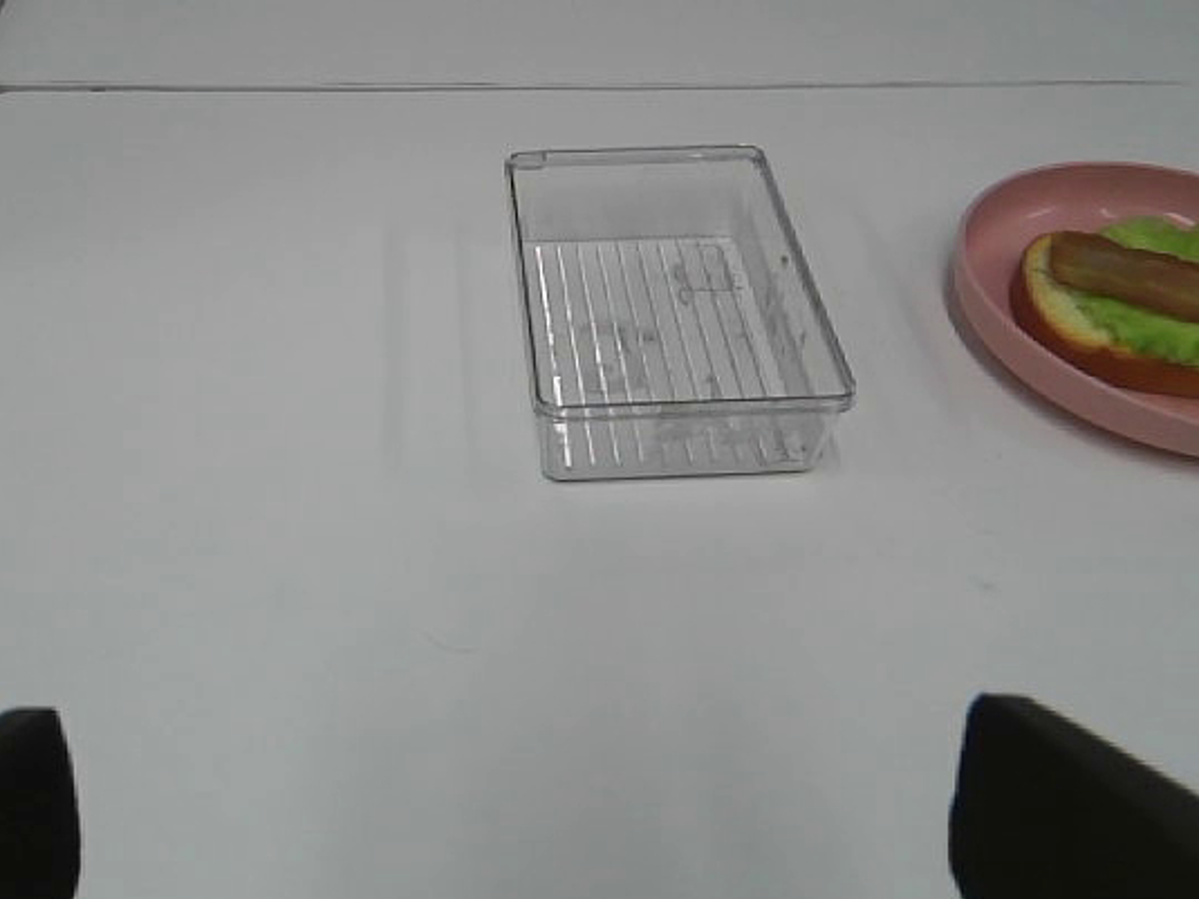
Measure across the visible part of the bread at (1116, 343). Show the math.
Actual size ≈ 9.6 cm
Opposite edges: (1019, 269), (1184, 396)
Apparent size = √((1184 − 1019)² + (396 − 269)²) = 208 px
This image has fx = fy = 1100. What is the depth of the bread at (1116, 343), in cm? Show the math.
Distance from the camera = focal length × actual size / apparent size = 1100 × 9.6 / 208 = 50.8 cm
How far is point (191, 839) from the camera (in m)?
0.37
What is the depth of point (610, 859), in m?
0.37
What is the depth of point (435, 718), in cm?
40.2
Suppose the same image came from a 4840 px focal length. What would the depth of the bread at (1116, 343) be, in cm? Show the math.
Distance from the camera = focal length × actual size / apparent size = 4840 × 9.6 / 208 = 223.4 cm
